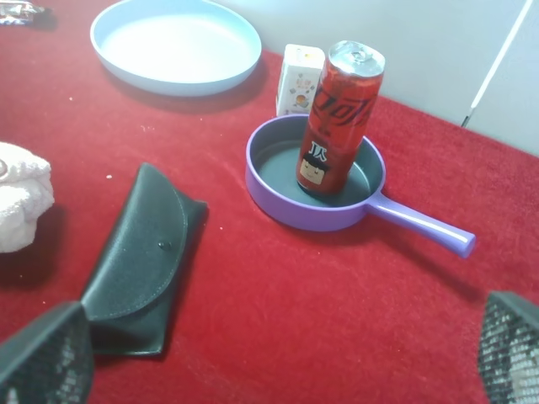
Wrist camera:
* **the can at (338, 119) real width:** 0.05 metres
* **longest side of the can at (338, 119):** 0.16 metres
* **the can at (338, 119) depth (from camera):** 0.45 metres
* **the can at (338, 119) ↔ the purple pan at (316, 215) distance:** 0.09 metres
